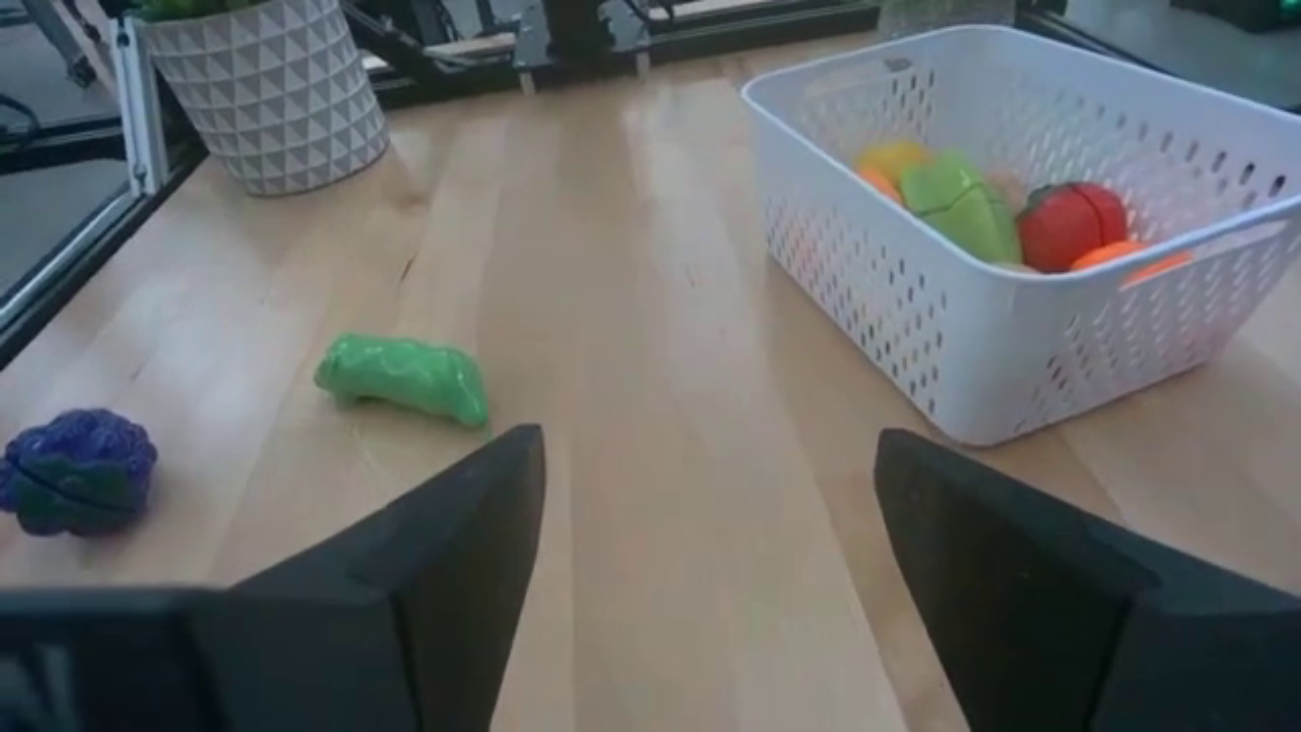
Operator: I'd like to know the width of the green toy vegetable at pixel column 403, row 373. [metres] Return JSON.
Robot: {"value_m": 0.029}
